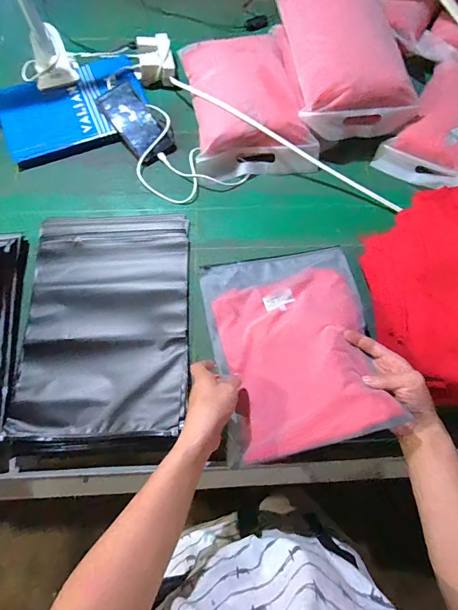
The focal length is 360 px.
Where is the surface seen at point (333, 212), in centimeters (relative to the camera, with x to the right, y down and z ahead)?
(20.2, -17.9, 68.9)

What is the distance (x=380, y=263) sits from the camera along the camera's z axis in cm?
60.0

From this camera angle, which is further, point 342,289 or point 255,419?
point 342,289

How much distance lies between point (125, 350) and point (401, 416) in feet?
1.362

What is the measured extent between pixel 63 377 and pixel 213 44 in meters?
0.691

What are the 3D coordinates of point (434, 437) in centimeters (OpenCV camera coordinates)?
(25.4, 16.4, 44.6)

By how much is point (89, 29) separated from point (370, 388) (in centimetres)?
93.8

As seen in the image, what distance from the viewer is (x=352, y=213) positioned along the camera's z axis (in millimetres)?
677

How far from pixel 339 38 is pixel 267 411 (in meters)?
0.681

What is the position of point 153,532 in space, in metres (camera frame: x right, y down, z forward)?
(-0.077, 0.233, 0.368)

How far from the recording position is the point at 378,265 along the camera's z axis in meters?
0.603

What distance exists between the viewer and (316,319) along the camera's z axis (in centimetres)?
55.9

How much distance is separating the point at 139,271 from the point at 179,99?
38.8 centimetres

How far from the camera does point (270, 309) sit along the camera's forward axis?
59.2 centimetres

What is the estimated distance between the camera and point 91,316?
60.8cm

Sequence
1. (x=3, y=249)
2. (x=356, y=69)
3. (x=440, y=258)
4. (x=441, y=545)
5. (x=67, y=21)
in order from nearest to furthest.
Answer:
(x=441, y=545), (x=440, y=258), (x=3, y=249), (x=356, y=69), (x=67, y=21)

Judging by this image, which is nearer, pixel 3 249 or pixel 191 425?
pixel 191 425

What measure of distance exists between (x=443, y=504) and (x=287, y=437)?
0.616 ft

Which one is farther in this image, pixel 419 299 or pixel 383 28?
pixel 383 28

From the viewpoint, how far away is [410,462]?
45.9 centimetres

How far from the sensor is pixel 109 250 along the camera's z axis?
2.116 ft

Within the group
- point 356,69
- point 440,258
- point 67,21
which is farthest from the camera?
point 67,21

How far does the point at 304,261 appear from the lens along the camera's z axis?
0.637m
